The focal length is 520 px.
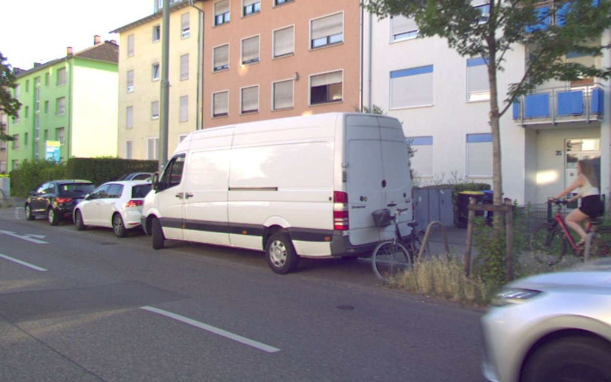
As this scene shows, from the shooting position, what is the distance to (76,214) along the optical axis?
16.1m

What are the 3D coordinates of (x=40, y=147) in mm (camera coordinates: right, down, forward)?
(-26149, -4239, 54199)

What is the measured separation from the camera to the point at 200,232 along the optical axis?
10.5 metres

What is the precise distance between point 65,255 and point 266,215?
16.7ft

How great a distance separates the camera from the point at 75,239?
15.1 m

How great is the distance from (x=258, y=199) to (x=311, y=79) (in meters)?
17.7

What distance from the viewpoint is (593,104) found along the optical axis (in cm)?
1537

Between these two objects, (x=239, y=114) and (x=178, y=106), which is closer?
(x=239, y=114)

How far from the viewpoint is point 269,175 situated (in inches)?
353

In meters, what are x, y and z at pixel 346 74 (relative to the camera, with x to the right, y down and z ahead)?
(1.95, -5.29, 23.97)

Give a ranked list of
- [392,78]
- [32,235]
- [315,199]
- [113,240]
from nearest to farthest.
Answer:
[315,199]
[113,240]
[32,235]
[392,78]

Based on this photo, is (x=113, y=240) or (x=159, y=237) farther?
(x=113, y=240)

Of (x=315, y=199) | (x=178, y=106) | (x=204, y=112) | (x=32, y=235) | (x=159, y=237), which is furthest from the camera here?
(x=178, y=106)

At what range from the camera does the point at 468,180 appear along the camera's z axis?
63.5 feet

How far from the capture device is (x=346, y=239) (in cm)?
775

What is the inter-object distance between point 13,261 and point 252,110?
20.1 metres

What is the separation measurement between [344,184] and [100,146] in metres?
46.6

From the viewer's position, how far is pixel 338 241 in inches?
307

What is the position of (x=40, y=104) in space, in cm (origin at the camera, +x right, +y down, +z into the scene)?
(-2638, -854, 5431)

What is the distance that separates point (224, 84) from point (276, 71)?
15.8 feet

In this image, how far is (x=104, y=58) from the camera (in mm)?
51018

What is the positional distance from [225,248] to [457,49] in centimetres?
561

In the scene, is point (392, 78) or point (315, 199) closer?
point (315, 199)
